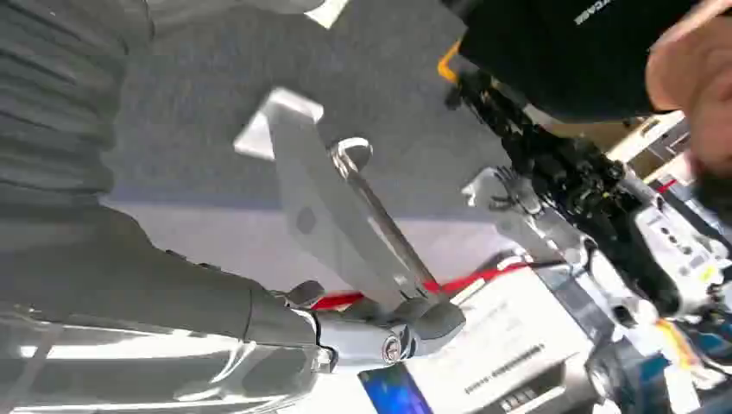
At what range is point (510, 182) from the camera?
5.116 ft

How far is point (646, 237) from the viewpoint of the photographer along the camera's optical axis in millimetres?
1310

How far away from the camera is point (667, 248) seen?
1.28m

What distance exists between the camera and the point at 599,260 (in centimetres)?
129.1

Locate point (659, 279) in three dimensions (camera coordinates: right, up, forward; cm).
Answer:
(101.3, -24.2, 127.7)

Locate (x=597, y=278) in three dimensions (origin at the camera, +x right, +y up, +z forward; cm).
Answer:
(79.6, -23.6, 127.7)

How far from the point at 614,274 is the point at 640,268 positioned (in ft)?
0.55

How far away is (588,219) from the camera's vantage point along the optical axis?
146.2 cm

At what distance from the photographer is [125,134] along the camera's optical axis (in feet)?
4.12

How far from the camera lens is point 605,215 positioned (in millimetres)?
1447

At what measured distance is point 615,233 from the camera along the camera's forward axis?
1.41 m

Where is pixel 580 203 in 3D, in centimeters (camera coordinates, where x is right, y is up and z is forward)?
(85.3, 2.3, 148.0)

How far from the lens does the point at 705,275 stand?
1.24m
